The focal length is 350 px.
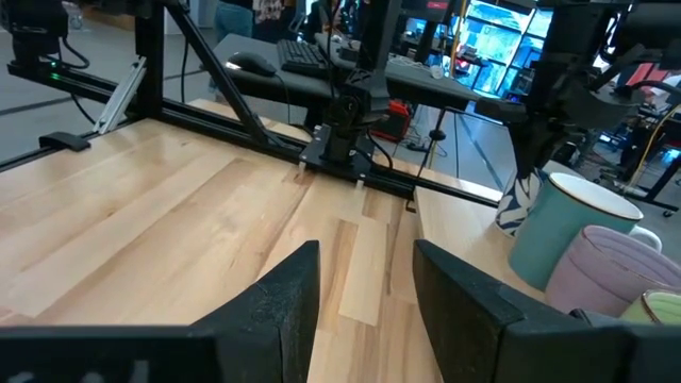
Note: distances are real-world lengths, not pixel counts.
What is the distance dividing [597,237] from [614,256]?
0.021 metres

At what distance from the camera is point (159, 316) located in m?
0.297

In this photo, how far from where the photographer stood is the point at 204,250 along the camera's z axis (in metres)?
0.381

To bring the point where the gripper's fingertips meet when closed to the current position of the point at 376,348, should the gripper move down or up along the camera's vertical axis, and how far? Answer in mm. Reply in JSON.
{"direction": "down", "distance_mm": 130}

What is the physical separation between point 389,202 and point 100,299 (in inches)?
16.83

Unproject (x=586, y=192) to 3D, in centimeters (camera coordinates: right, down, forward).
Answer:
(27.4, -0.2, 37.6)

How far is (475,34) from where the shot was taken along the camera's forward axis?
417.9 centimetres

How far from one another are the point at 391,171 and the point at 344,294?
334mm

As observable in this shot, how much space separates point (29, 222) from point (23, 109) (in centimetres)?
261.9

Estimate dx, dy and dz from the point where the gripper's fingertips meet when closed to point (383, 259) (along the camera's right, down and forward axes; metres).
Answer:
(0.049, 0.068, 0.343)

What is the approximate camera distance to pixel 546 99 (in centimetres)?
40.4

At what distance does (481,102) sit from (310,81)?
2.022 feet

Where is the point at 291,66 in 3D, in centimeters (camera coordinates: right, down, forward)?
(-13.3, -35.8, 97.0)

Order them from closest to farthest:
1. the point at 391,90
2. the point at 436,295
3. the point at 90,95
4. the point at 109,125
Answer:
the point at 436,295 < the point at 109,125 < the point at 90,95 < the point at 391,90

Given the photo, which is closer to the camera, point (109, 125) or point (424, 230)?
point (424, 230)

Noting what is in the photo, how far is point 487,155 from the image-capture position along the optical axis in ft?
12.560

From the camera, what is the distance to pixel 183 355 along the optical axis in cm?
3.5

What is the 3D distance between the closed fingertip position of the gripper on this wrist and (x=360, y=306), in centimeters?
28.0

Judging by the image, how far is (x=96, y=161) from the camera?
473 mm

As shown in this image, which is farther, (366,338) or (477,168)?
(477,168)

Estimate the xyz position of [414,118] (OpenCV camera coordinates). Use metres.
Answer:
(0.815, -0.801, 3.690)

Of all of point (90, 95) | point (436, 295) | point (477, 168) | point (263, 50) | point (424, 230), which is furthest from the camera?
point (477, 168)

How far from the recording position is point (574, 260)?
1.018 feet

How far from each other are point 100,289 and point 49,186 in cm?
18.8

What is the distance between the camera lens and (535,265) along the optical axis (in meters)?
0.396

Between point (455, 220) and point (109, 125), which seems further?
point (109, 125)

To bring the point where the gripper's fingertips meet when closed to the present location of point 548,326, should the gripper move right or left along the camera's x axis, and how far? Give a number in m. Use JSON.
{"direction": "right", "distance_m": 0.024}
